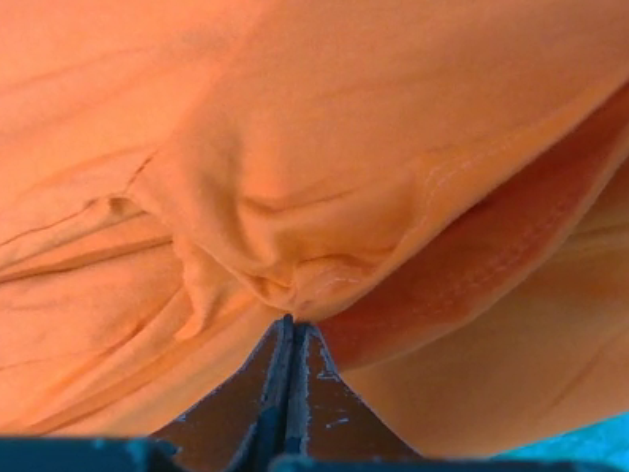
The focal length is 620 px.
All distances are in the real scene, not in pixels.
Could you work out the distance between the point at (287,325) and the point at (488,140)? It comes to 68 millimeters.
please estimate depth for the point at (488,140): It's roughly 156 millimeters from the lens.
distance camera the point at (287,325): It's about 145 millimeters away.
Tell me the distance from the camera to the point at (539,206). It's about 154 millimeters away.
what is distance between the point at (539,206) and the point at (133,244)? About 105 millimeters, straight-line.
